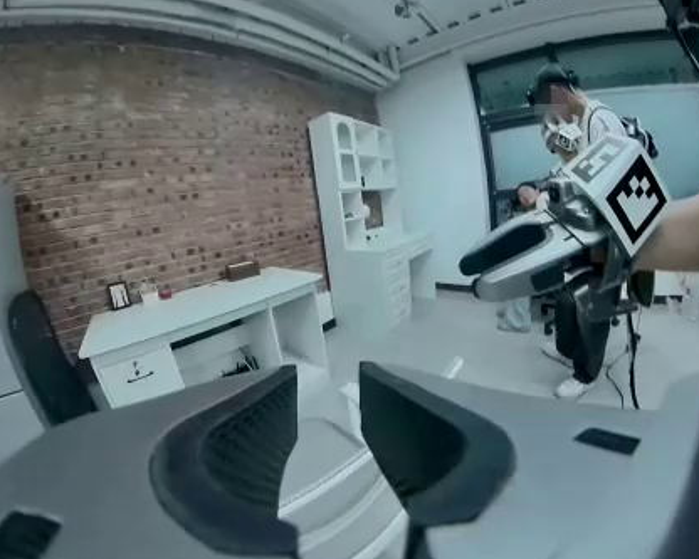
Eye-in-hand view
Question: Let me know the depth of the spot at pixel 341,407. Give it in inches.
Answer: ~54.2 in

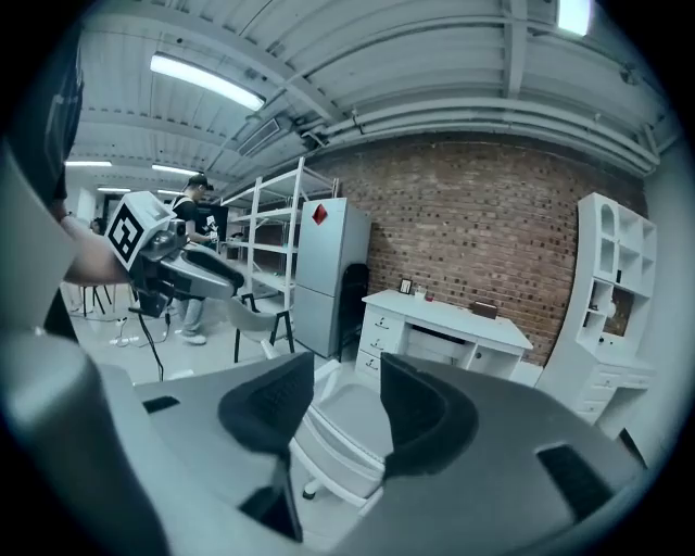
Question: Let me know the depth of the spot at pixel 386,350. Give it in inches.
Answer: ~46.6 in

